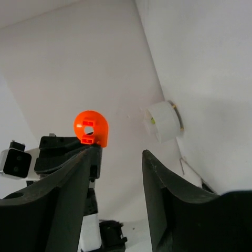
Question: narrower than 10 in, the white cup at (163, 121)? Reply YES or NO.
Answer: YES.

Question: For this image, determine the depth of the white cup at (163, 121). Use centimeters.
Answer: 72.2 cm, roughly.

